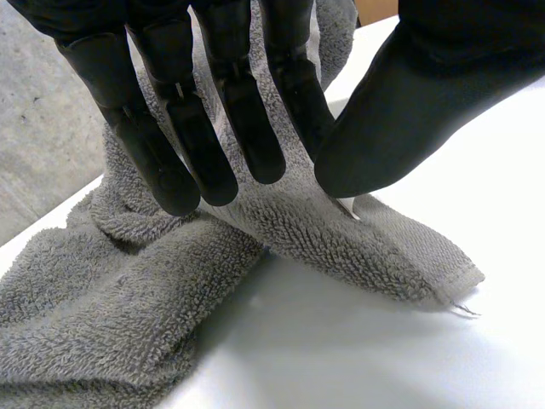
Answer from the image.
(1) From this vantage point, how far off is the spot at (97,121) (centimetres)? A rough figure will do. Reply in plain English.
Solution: That's 65 cm.
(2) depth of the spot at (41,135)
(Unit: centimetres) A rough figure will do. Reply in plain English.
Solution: 59 cm from the camera.
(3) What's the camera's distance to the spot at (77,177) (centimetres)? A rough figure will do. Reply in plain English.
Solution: 64 cm, roughly.
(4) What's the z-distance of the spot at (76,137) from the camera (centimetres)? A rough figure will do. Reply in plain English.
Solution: Somewhere near 63 cm.
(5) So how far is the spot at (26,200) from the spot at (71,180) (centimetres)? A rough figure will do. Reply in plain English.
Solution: I get 8 cm.
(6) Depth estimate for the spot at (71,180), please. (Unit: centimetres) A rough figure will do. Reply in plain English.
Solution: The depth is 63 cm.
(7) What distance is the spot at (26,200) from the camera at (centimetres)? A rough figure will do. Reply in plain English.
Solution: It's roughly 58 cm from the lens.
